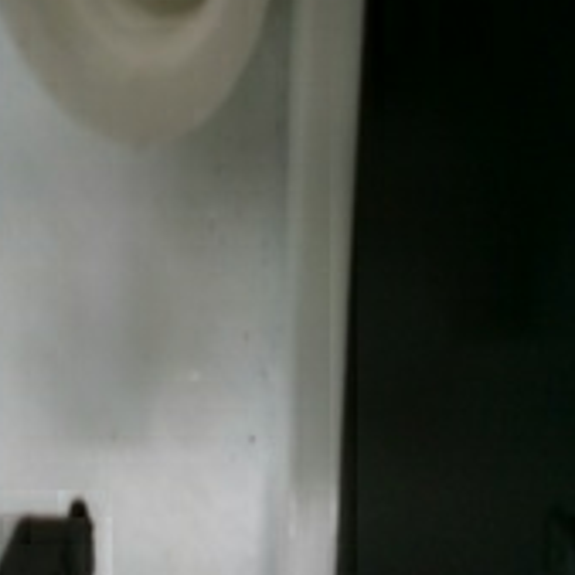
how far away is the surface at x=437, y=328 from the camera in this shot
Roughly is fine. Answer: approximately 10 centimeters
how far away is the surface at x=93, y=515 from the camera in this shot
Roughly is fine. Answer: approximately 11 centimeters
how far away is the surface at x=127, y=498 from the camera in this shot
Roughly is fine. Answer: approximately 11 centimeters
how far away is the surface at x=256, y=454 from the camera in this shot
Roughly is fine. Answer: approximately 10 centimeters
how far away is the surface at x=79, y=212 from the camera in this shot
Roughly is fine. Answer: approximately 9 centimeters
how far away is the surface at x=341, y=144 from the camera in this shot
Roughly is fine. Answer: approximately 9 centimeters
